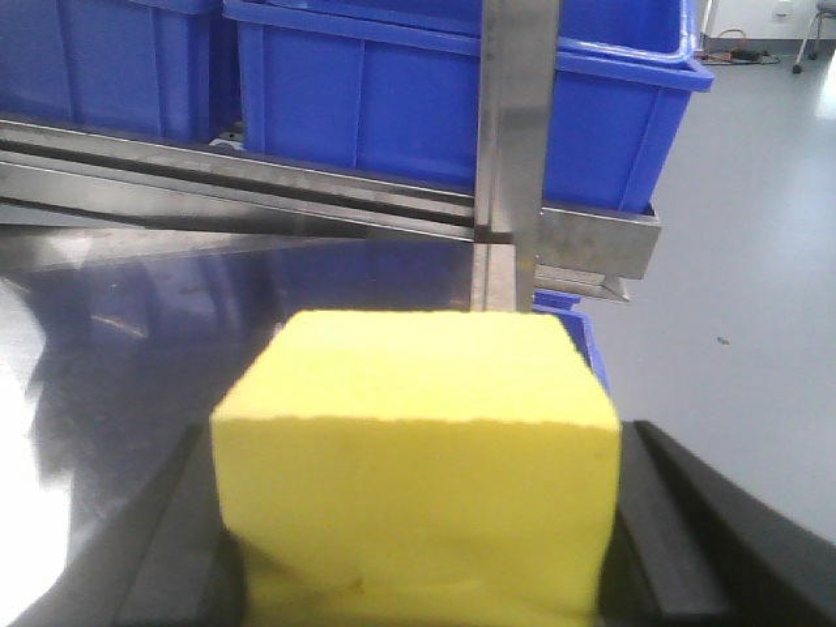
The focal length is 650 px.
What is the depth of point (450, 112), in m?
0.652
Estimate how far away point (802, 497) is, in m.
1.291
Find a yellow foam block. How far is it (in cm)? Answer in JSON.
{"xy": [416, 464], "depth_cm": 8.0}
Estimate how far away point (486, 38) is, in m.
0.546
